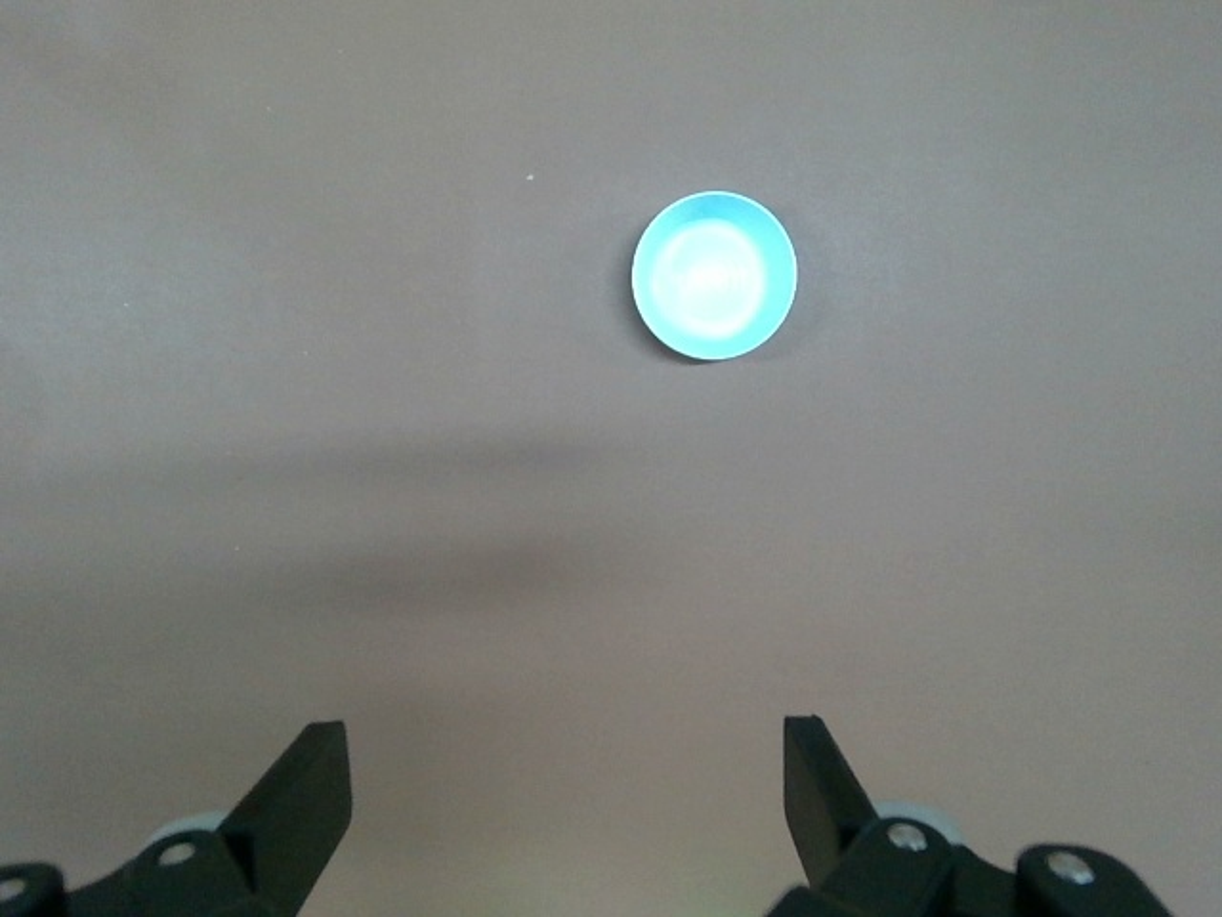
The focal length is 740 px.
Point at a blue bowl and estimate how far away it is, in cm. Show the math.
Position in the image: (715, 266)
Endpoints: (714, 191), (714, 360)
Span in the image = 360 − 191 = 169 px
Physical span ≈ 12.5 cm
Distance = focal length × physical span / span in the image = 740 × 12.5 / 169 = 54.7 cm
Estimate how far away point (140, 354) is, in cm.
59.6
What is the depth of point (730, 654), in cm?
62.7
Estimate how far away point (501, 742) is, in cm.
64.4
